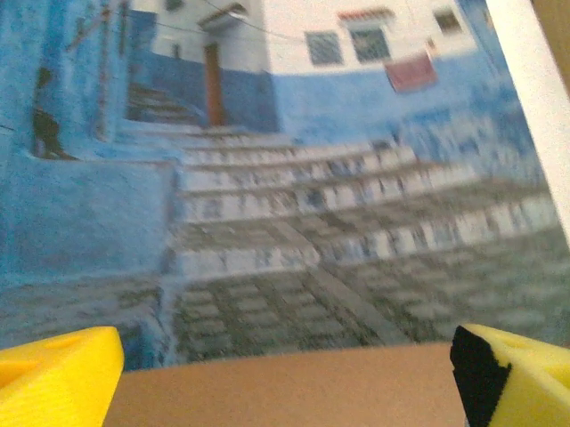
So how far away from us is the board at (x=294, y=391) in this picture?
Approximately 6.2 inches.

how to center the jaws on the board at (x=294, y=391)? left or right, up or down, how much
That's 0.2 inches to the right and 2.7 inches down.

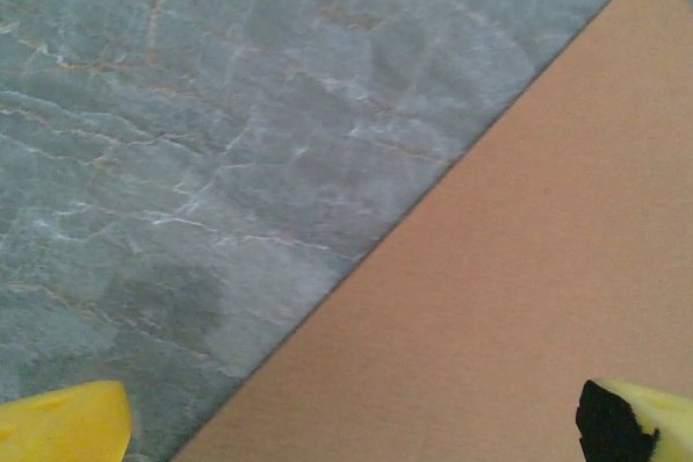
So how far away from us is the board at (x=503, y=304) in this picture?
Approximately 6.7 inches.

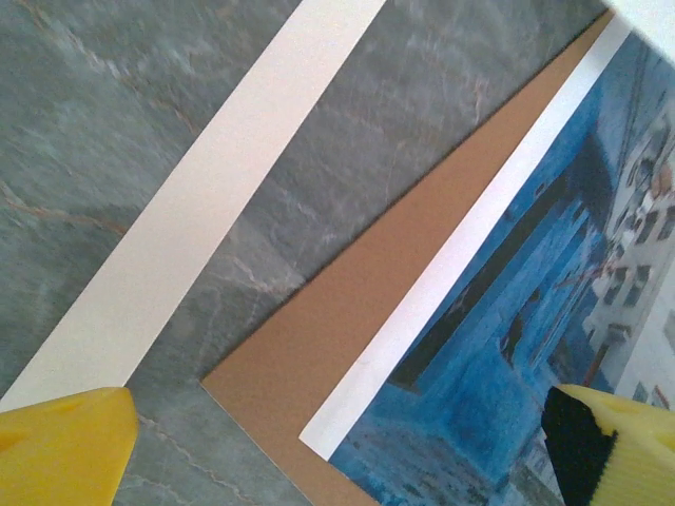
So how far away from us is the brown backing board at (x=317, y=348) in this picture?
Approximately 6.2 inches.

